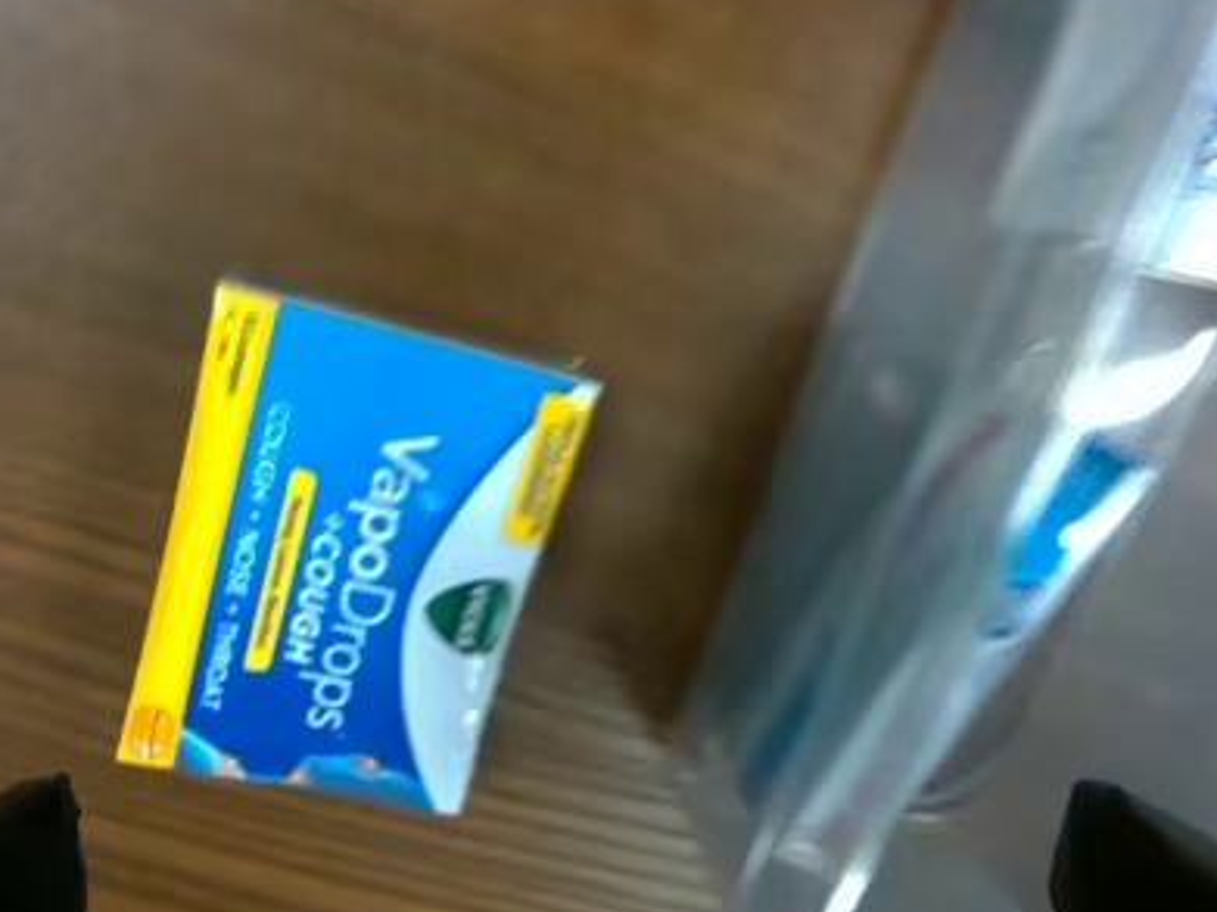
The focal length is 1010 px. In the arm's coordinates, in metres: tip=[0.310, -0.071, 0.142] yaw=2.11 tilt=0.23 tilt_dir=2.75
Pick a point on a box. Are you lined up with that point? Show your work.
Box: at (381, 443)
Where the gripper would land: (459, 449)
Error right in the picture ~ -0.016 m
Error up in the picture ~ 0.002 m
Picture right, in the arm's axes = (cos(yaw), sin(yaw)) = (cos(2.11), sin(2.11)) = (-0.513, 0.858)
Picture up, in the arm's axes = (-sin(yaw), cos(yaw)) = (-0.858, -0.513)
Move = error right * picture right + error up * picture up = -0.016 * (-0.513, 0.858) + 0.002 * (-0.858, -0.513) = (0.006, -0.015) m
Goal = tip + move = (0.310, -0.071) + (0.006, -0.015) = (0.316, -0.086) m
Length of the move = sqrt(0.006**2 + (-0.015)**2) = 0.016 m
Lined up (within 0.02 m)? 0.016 < 0.02, so yes
